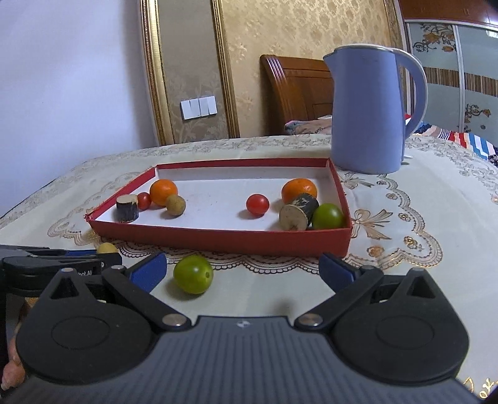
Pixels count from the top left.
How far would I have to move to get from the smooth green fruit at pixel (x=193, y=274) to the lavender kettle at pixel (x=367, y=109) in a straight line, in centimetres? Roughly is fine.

37 cm

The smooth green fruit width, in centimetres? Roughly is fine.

3 cm

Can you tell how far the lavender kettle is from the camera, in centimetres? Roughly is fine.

33 cm

